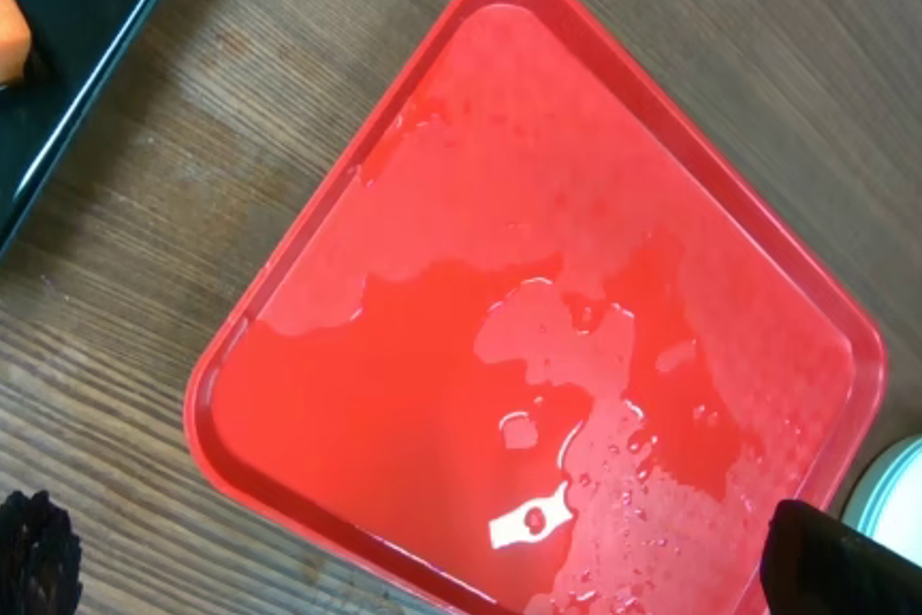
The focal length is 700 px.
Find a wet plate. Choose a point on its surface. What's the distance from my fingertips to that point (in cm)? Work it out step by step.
Where the fingertips would meet: pixel (413, 540), depth ~ 9.5 cm
Wet plate: pixel (538, 366), depth ~ 38.3 cm
Ahead = object depth - fingertip depth = 38.3 - 9.5 = 28.8 cm
Right of the fingertips ~ 6.6 cm
Down from the fingertips ~ 0.6 cm
Straight-line distance = sqrt(ahead**2 + right**2 + down**2) = sqrt(28.8**2 + 6.6**2 + 0.6**2) = 29.6 cm
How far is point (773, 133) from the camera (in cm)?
43.7
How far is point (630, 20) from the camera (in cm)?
38.8
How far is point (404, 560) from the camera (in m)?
0.36
